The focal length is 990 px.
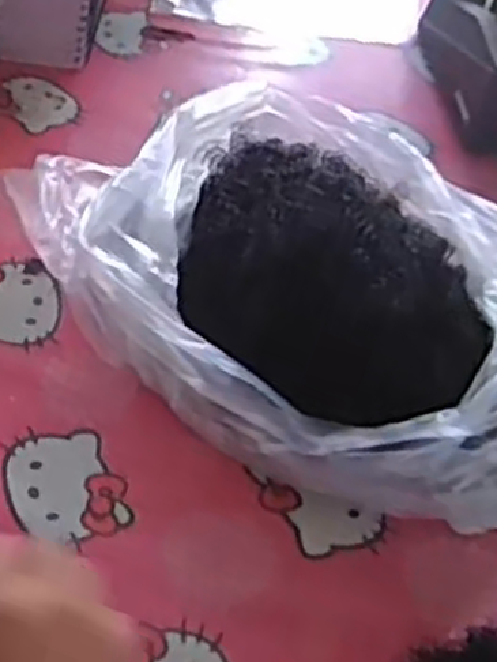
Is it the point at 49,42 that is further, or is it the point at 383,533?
the point at 49,42

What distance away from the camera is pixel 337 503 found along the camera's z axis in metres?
0.650

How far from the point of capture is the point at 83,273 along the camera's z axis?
25.60 inches

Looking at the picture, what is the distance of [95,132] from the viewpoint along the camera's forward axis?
2.800ft

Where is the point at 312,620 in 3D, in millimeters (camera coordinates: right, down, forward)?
(36, 168, 597)

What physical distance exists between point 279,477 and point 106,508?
0.115 m

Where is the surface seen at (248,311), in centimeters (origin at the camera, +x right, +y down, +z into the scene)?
(-0.1, -1.3, 63.2)

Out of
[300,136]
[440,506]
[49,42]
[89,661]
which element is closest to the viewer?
[89,661]

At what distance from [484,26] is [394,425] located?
45.0 cm

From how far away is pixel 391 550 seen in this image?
0.637 meters

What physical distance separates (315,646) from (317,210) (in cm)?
28.2

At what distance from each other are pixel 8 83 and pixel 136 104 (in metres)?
0.119

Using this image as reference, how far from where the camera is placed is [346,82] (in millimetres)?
969

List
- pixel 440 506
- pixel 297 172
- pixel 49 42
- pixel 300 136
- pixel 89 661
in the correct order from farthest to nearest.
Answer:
pixel 49 42 → pixel 300 136 → pixel 297 172 → pixel 440 506 → pixel 89 661

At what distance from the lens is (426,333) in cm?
65.0

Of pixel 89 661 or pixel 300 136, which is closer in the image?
pixel 89 661

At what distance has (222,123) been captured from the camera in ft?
2.463

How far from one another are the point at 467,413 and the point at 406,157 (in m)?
0.256

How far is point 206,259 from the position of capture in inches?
25.59

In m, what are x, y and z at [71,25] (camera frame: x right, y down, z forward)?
(-0.160, -0.278, 0.868)

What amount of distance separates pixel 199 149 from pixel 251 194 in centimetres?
5.8

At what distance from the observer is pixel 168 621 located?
58.3 centimetres

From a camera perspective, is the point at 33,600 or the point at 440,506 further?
the point at 440,506
